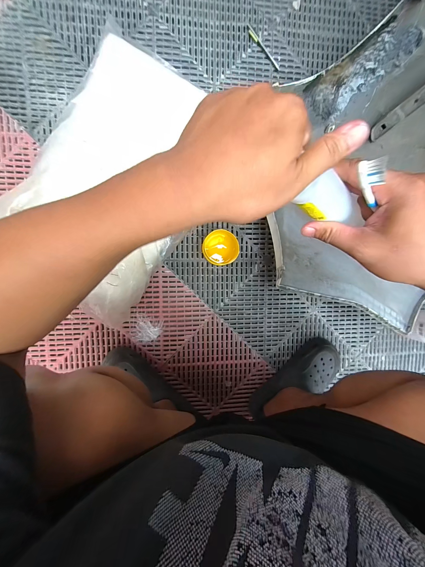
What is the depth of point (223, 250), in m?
0.539
